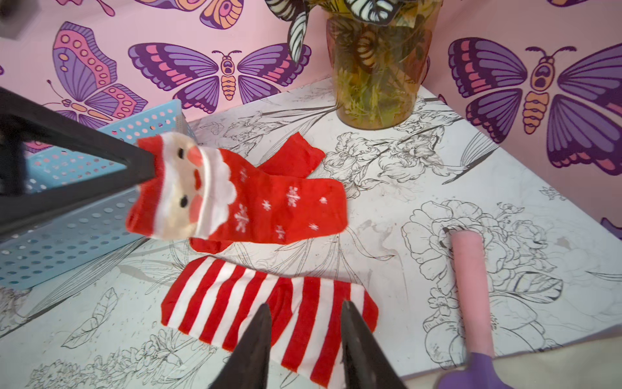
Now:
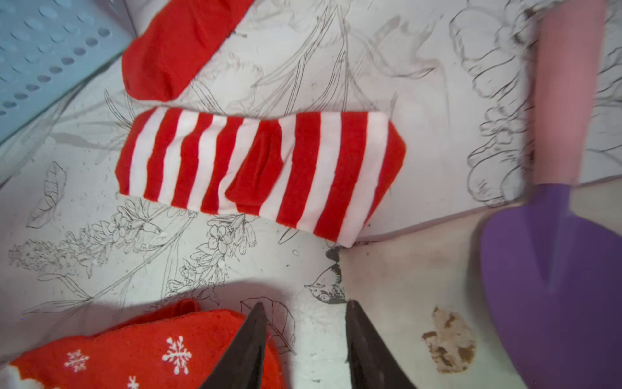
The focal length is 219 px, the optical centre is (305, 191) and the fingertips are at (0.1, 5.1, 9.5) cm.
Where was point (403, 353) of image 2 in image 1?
out of view
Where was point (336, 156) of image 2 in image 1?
[329, 313]
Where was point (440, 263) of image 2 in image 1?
out of view
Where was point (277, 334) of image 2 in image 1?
out of view
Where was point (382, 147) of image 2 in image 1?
[360, 311]
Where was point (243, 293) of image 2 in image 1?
out of view
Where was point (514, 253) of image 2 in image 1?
out of view
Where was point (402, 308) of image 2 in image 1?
out of view
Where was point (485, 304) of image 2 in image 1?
out of view
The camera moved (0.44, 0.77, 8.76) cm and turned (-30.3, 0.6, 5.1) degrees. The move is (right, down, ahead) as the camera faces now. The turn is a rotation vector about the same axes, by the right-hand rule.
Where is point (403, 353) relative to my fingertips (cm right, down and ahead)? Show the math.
Same point in image 1: out of view, so can't triangulate
Depth by eye ≈ 13.1 cm
Right of the camera ≈ 5.9 cm
Down from the camera ≈ 9.1 cm
Offset = (right, down, depth) − fingertips = (5.9, 9.1, 13.1) − (0.1, 5.1, 9.5) = (5.8, 4.0, 3.6) cm
Between the fingers? no
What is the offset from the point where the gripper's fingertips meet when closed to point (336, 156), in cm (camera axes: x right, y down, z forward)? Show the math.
Same point in image 1: (329, 313)
Lens distortion: small, but non-square pixels can throw off triangulation
Depth by eye ≈ 14.3 cm
Right of the camera ≈ 2.1 cm
Down from the camera ≈ -2.1 cm
Offset = (right, down, depth) − fingertips = (2.1, -2.1, 14.3) − (0.1, 5.1, 9.5) = (2.0, -7.2, 4.8) cm
Between the fingers? no
